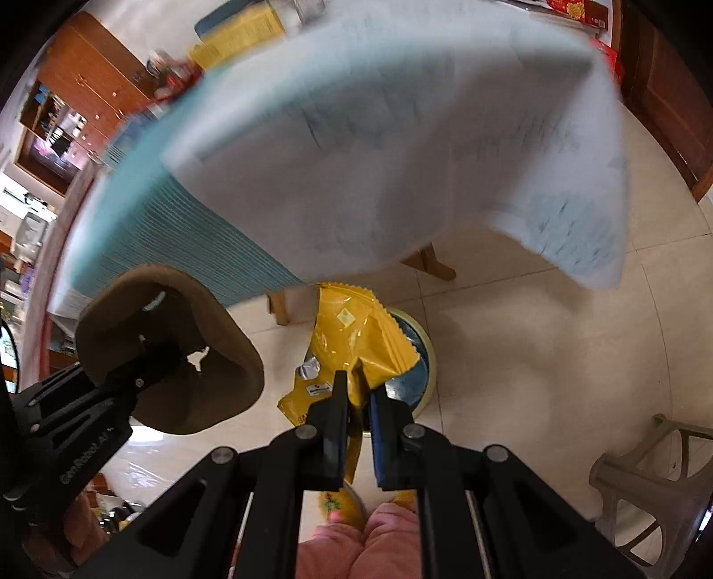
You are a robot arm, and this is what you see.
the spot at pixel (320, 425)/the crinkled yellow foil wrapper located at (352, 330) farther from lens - The crinkled yellow foil wrapper located at (352, 330).
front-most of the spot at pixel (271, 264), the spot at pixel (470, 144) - The spot at pixel (470, 144).
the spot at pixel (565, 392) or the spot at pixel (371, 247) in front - The spot at pixel (371, 247).
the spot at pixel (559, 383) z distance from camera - 53.4 cm.
